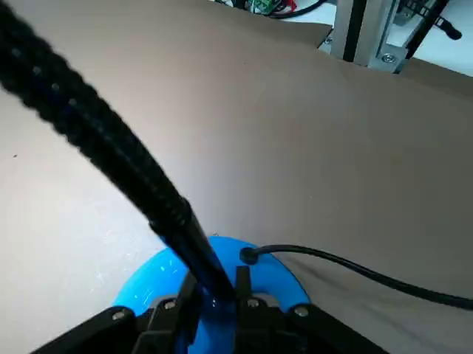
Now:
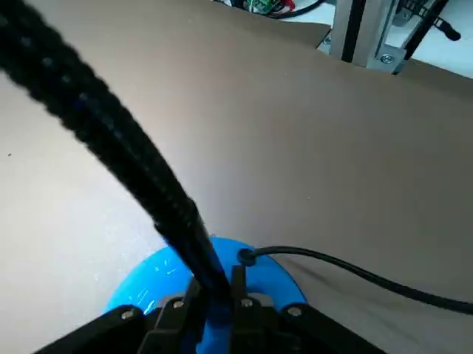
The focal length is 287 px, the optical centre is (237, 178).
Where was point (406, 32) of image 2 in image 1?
[407, 32]
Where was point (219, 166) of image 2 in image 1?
[221, 166]
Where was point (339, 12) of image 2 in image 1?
[340, 12]
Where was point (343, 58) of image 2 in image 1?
[344, 58]
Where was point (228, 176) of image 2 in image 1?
[230, 176]
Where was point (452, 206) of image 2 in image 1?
[454, 204]
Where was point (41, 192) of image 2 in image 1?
[45, 193]
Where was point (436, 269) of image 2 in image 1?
[438, 267]
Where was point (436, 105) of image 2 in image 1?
[437, 104]
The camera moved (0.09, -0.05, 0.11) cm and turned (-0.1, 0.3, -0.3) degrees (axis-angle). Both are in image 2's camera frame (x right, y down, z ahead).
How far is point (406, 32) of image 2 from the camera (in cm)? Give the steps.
Match in image 1: (407, 32)
Lens distortion: small
With the camera's turn undone = (407, 32) rotated by (0.1, -0.3, 0.3) degrees = (406, 33)
Disparity in y = 33 - 32 = 1 px, too small to triangulate
Depth ≈ 29.4 cm
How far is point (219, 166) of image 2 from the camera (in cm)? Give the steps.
Match in image 1: (221, 166)
Lens distortion: small
With the camera's turn undone = (221, 166) rotated by (0.1, -0.3, 0.3) degrees = (220, 165)
Disparity in x = 220 - 219 = 1 px, too small to triangulate
Depth ≈ 23.8 cm
